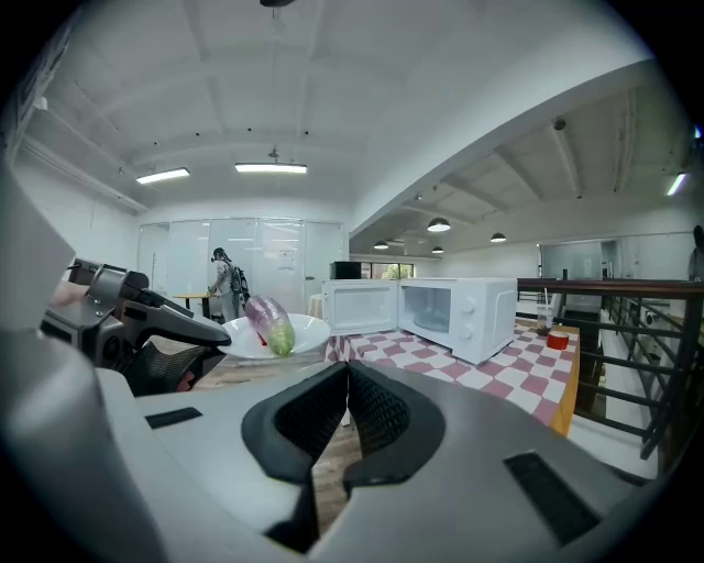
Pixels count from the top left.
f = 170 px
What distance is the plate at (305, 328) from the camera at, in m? 0.23 metres
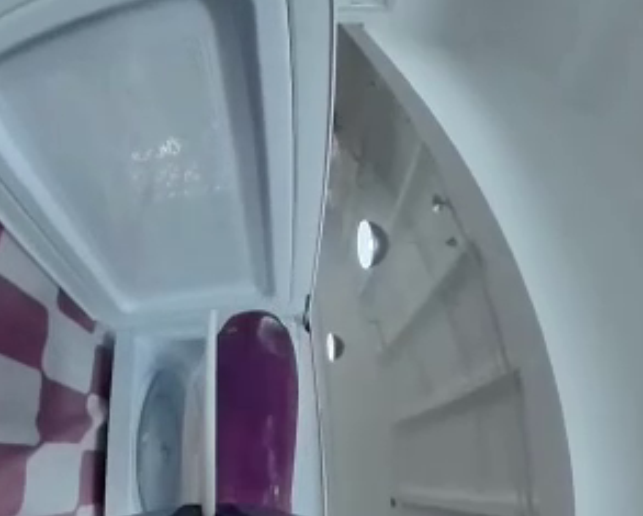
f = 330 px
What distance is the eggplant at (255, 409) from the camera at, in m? 0.13 metres
